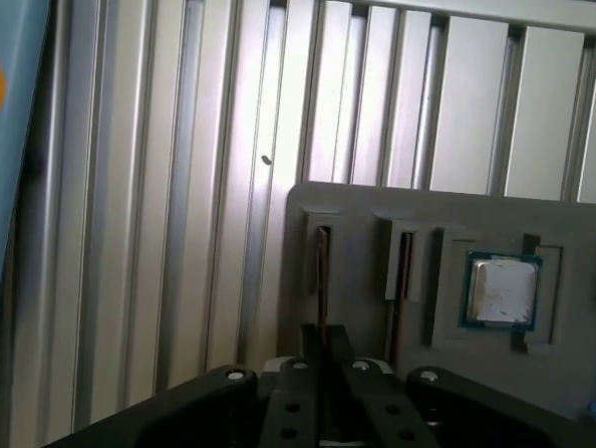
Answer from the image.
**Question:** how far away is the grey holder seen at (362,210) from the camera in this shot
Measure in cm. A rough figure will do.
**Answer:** 19 centimetres.

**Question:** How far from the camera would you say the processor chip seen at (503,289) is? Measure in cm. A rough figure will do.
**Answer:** Depth: 19 centimetres.

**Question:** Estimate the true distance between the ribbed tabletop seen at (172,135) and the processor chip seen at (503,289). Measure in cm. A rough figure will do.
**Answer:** That's roughly 18 centimetres.

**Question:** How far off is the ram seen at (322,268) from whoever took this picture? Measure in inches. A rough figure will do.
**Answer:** Its depth is about 7 inches.

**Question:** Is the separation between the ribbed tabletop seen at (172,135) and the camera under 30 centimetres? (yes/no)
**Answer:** Yes.

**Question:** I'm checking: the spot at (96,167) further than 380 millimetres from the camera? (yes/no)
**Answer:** No.

